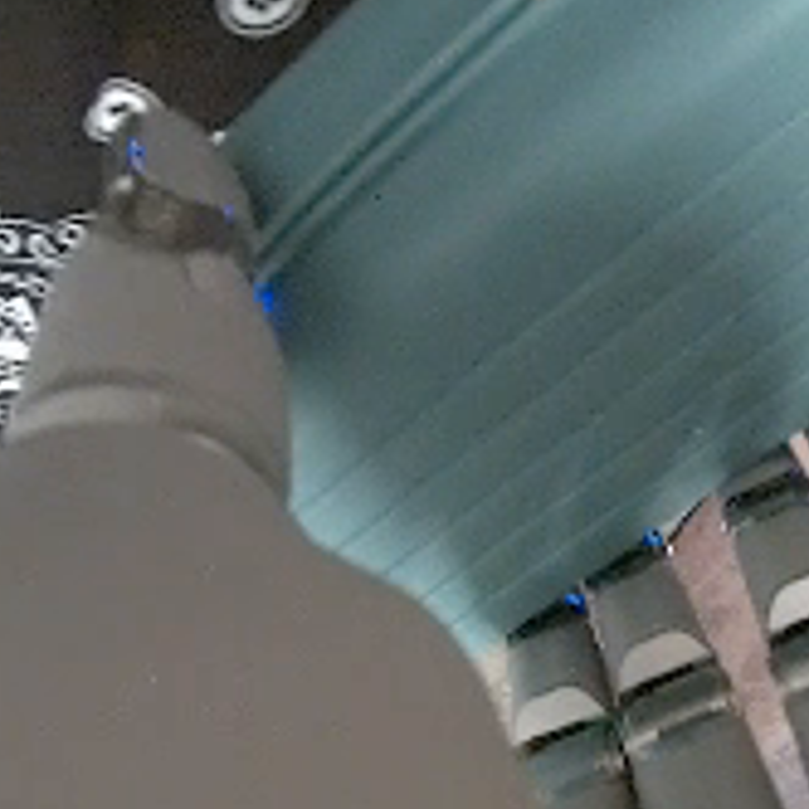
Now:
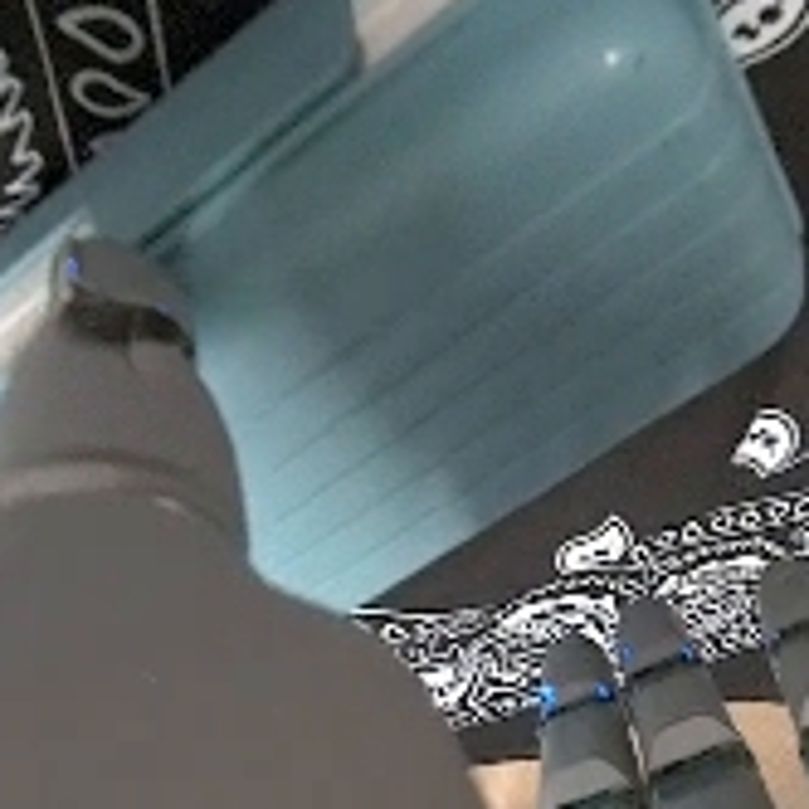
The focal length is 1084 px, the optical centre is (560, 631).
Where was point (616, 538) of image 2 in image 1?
out of view
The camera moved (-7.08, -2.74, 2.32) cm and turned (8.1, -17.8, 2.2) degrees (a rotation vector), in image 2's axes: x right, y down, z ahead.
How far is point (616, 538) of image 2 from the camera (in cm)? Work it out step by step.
Match in image 1: out of view, so can't triangulate
Estimated depth ~ 30.8 cm
